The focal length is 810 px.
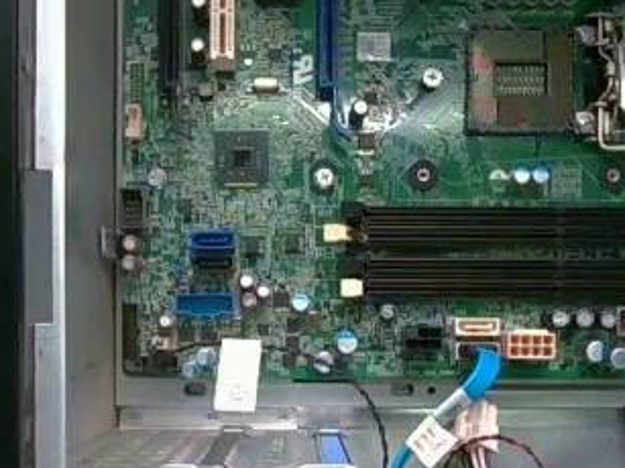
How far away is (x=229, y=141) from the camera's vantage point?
1.050 feet

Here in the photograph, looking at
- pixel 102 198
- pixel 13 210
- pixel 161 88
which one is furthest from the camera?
pixel 161 88

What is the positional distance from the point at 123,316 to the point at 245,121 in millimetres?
90

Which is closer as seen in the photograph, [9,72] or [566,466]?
[9,72]

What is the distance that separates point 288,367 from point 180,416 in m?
0.048

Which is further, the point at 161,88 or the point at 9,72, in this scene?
the point at 161,88

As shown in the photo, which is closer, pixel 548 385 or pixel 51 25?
pixel 51 25

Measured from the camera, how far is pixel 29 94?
0.553 feet

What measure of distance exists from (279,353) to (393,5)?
0.472 ft

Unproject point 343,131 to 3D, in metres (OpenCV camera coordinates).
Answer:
(0.012, -0.039, 0.318)

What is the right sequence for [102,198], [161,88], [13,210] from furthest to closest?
[161,88]
[102,198]
[13,210]

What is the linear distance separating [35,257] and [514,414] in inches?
8.60

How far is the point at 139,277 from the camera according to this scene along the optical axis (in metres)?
0.314

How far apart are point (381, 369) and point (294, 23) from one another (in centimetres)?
14.0

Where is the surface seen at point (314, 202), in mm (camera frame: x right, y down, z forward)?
(1, -12, 319)

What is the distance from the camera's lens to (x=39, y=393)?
0.163 m

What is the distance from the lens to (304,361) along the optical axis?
311 mm

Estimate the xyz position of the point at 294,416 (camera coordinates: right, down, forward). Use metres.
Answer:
(-0.007, 0.073, 0.317)

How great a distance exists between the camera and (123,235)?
0.311m

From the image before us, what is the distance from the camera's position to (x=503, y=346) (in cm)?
30.5

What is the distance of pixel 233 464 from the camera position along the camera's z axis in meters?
0.199

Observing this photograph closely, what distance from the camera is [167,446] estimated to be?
10.10 inches

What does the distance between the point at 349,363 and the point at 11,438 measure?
17.2cm
